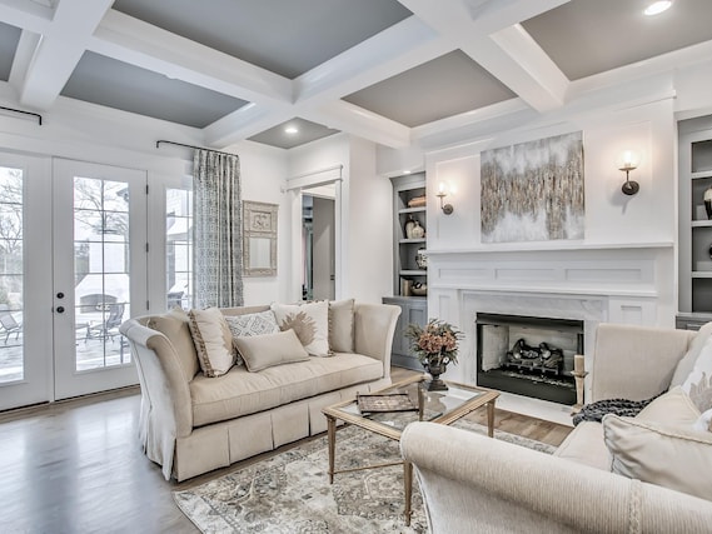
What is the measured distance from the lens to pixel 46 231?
3556 millimetres

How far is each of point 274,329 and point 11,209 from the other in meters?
2.49

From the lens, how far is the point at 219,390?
8.13 feet

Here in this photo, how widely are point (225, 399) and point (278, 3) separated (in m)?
2.33

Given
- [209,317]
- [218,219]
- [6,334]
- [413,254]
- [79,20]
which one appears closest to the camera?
[79,20]

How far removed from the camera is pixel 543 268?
3604 millimetres

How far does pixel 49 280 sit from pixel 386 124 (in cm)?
352

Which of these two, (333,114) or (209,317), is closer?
(209,317)

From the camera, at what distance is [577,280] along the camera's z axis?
344 centimetres

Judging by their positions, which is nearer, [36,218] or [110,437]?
[110,437]

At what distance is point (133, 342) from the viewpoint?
2.41 metres

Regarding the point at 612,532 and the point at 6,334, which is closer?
the point at 612,532

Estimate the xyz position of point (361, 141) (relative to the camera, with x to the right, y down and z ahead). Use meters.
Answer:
(0.05, -1.46, 4.83)

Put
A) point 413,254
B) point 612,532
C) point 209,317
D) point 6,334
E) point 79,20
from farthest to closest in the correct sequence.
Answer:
point 413,254 → point 6,334 → point 209,317 → point 79,20 → point 612,532

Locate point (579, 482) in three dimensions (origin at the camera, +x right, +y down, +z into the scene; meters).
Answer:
(0.43, 0.41, 0.81)

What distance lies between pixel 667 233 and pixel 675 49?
128 cm

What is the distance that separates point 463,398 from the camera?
98.5 inches

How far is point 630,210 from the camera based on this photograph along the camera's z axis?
3.21 meters

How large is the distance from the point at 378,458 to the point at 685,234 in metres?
2.90

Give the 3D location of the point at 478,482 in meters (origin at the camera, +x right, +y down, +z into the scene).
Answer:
(0.26, 0.46, 0.89)

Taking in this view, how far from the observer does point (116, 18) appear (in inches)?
93.7

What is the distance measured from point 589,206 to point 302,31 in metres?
2.55

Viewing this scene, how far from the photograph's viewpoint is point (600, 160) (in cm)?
334
